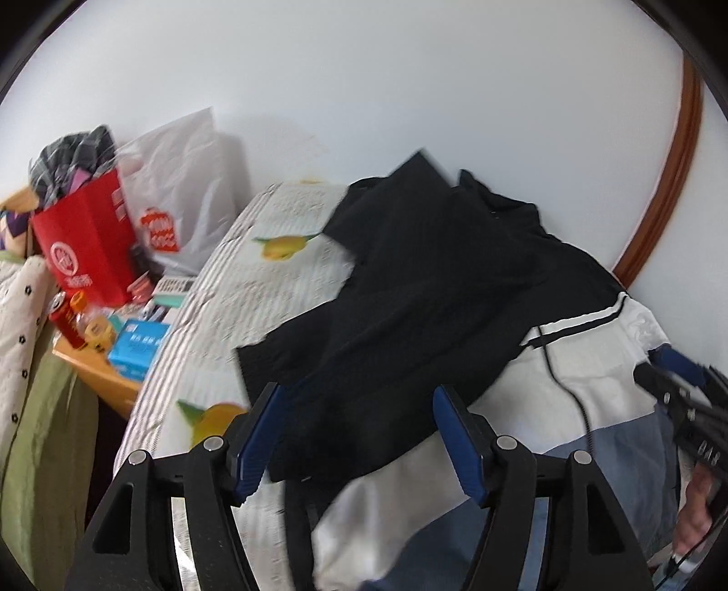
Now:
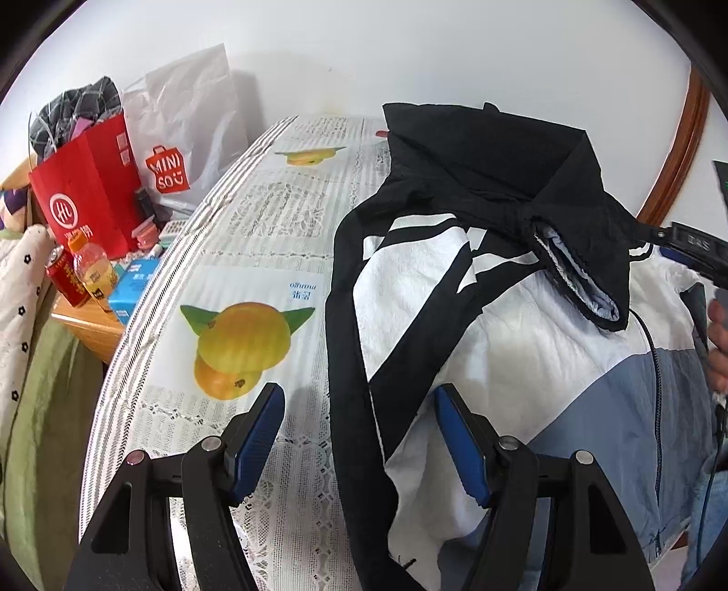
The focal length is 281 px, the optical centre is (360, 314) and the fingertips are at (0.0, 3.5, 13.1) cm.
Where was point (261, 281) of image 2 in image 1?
[239, 384]
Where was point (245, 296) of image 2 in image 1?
[227, 397]
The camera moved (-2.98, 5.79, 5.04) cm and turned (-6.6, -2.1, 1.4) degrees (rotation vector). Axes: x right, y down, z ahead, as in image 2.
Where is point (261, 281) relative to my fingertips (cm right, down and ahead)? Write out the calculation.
In image 1: (239, 384)
Lens distortion: too large to triangulate
Depth by eye ≈ 17.3 cm
Right of the camera ≈ -6.4 cm
Down from the camera ≈ -2.2 cm
Offset = (right, down, depth) - fingertips = (-6.4, -2.2, 17.3) - (0.0, 3.5, 13.1) = (-6.4, -5.7, 4.2) cm
Would the fingertips close on that exact spot? no
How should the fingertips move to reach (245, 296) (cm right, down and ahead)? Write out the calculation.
In image 1: (227, 397)
Lens distortion: too large to triangulate
Depth by eye ≈ 16.5 cm
Right of the camera ≈ -7.2 cm
Down from the camera ≈ -1.1 cm
Offset = (right, down, depth) - fingertips = (-7.2, -1.1, 16.5) - (0.0, 3.5, 13.1) = (-7.2, -4.6, 3.4) cm
Would the fingertips close on that exact spot? no
